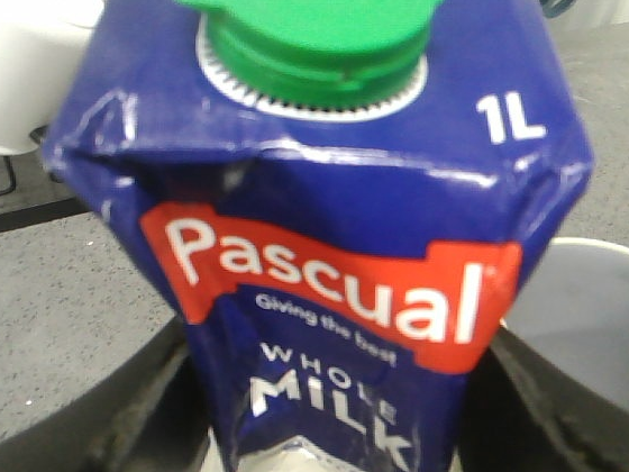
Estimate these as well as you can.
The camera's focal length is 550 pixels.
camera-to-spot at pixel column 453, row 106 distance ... 2.5 in
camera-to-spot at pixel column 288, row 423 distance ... 3.8 in
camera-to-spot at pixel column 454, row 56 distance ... 2.6 in
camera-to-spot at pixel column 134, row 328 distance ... 11.7 in
